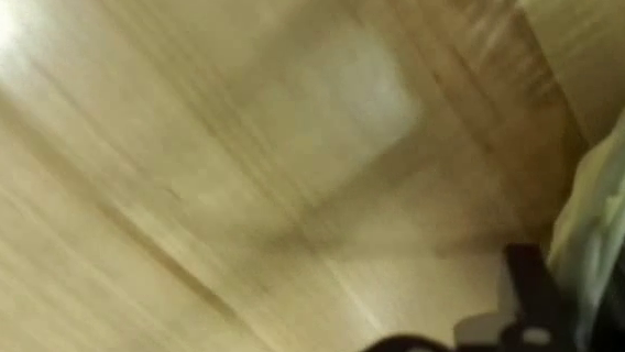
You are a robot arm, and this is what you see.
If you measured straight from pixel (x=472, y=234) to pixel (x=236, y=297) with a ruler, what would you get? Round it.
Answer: 7 centimeters
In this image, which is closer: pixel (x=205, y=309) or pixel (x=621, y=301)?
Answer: pixel (x=621, y=301)
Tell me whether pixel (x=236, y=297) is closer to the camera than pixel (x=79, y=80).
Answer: no
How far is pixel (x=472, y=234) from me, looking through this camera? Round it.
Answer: 23 centimeters
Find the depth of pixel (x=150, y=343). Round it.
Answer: 24 centimeters
